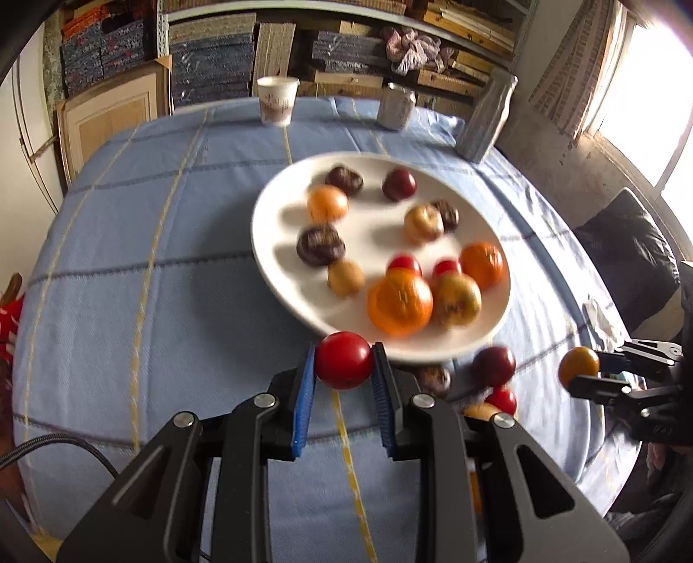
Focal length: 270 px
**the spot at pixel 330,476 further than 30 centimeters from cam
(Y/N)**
N.

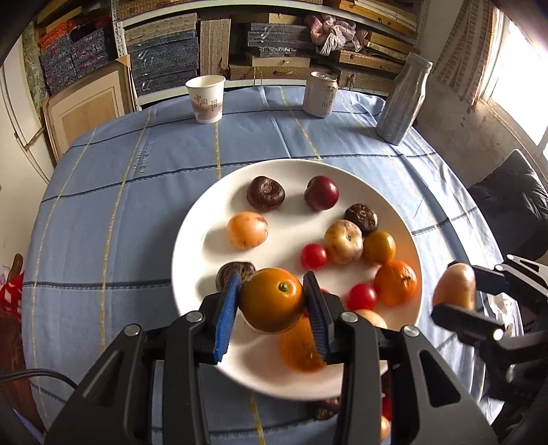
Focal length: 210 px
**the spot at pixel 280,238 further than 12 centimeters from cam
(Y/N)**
Y.

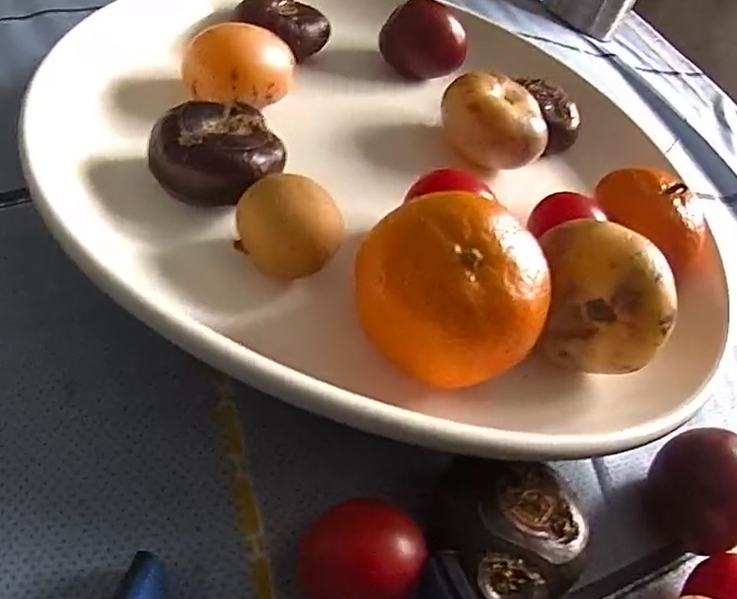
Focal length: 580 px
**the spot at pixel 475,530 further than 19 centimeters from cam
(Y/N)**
N.

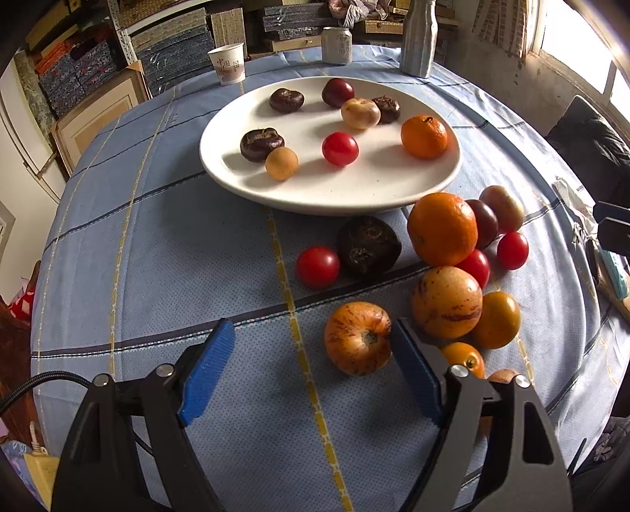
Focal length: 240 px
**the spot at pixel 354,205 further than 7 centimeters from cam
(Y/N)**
Y.

